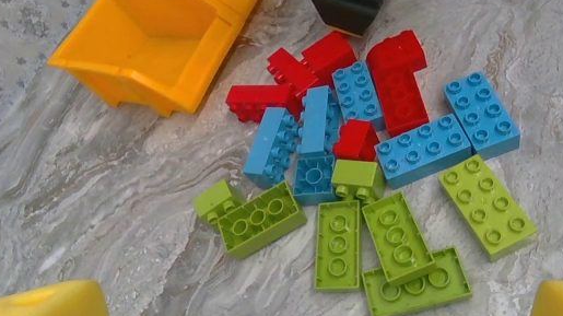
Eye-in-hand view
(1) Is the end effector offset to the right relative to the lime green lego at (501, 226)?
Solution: no
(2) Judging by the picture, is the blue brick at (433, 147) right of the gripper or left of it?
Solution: right
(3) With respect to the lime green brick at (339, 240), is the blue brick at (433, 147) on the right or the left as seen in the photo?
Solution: right
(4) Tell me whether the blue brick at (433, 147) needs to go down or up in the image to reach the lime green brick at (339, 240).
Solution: down
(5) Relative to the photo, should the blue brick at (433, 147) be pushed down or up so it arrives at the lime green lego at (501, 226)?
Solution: down
